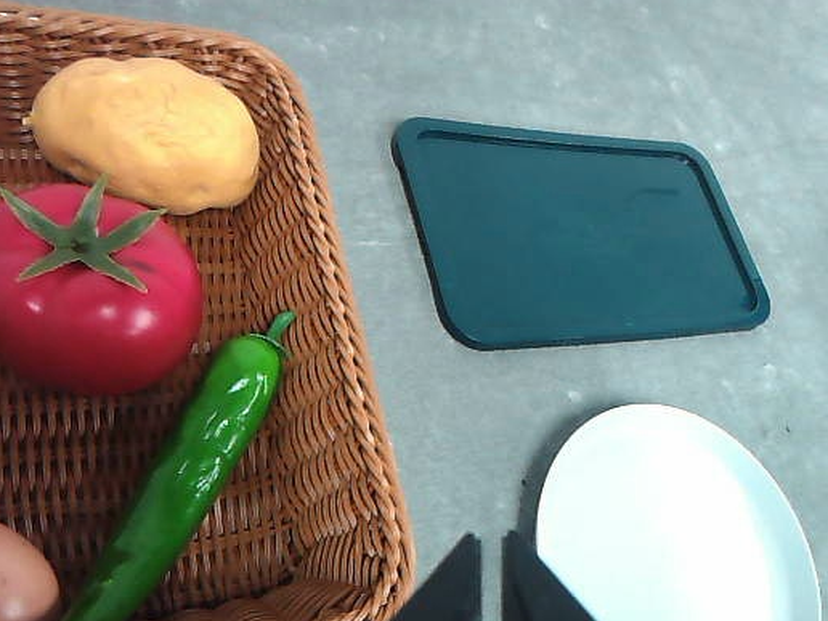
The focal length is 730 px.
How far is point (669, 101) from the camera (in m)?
0.616
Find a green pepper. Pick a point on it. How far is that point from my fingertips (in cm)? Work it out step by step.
Where the fingertips would meet: at (499, 555), depth ≈ 12.3 cm
Green pepper: at (177, 491), depth ≈ 28.3 cm
Ahead = object depth - fingertip depth = 28.3 - 12.3 = 16.0 cm
Right of the fingertips ≈ -12.3 cm
Down from the fingertips ≈ 1.4 cm
Straight-line distance = √(ahead² + right² + down²) = √(16.0² + (-12.3)² + 1.4²) = 20.2 cm
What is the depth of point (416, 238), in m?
0.436
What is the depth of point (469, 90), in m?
0.512
